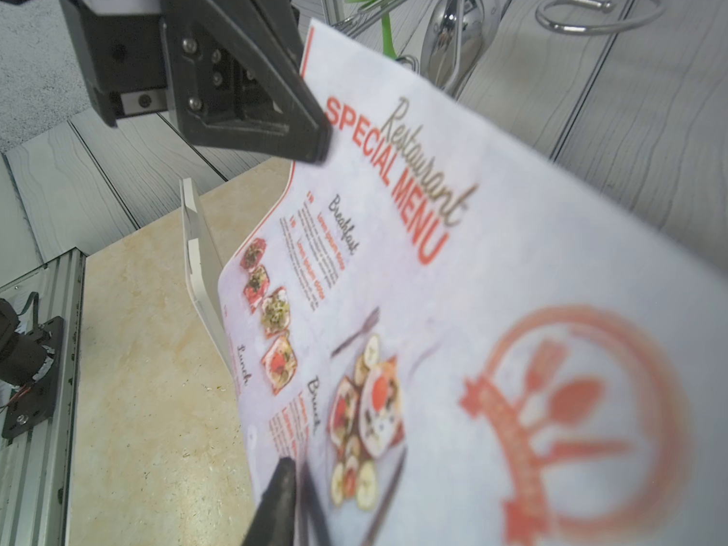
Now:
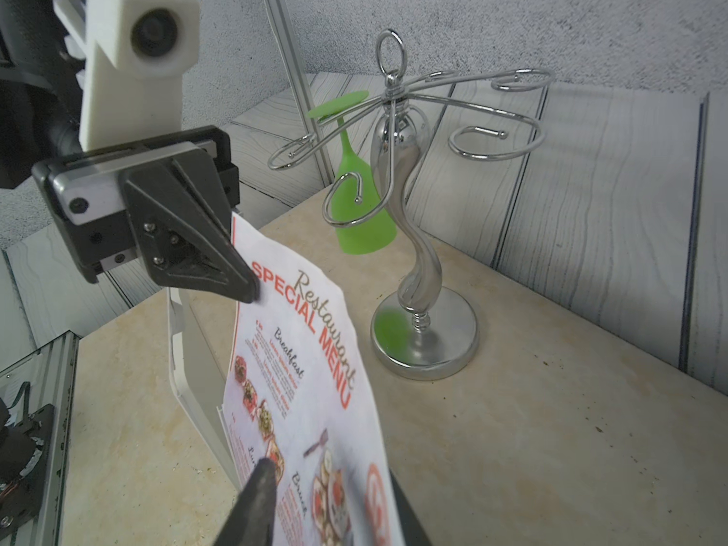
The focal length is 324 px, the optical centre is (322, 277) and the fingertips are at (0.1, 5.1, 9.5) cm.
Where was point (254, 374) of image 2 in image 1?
[275, 257]
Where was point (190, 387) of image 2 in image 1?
[207, 293]
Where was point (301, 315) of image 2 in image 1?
[376, 167]
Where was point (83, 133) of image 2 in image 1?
out of view
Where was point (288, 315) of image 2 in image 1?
[358, 173]
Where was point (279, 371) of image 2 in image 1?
[321, 250]
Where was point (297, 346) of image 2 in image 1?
[359, 212]
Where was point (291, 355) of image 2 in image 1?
[347, 227]
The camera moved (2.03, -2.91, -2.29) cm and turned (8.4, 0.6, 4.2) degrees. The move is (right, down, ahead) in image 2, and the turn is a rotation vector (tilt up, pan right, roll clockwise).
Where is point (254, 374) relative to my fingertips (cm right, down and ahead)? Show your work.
Same point in image 1: (275, 257)
Lens distortion: small, but non-square pixels can throw off triangulation
Depth ≈ 16.3 cm
Right of the camera ≈ -3.4 cm
Down from the camera ≈ 4.5 cm
Offset = (right, down, depth) − fingertips = (-3.4, 4.5, 16.3) − (0.1, 5.1, 9.5) = (-3.5, -0.6, 6.8) cm
If I closed now, would that point be between the fingertips? no
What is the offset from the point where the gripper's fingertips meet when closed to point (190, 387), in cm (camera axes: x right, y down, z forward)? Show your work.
Same point in image 1: (207, 293)
Lens distortion: small, but non-square pixels can throw off triangulation
Depth ≈ 25.6 cm
Right of the camera ≈ -10.5 cm
Down from the camera ≈ 8.0 cm
Offset = (right, down, depth) − fingertips = (-10.5, 8.0, 25.6) − (0.1, 5.1, 9.5) = (-10.6, 2.9, 16.1) cm
If I closed now, would that point be between the fingertips? no
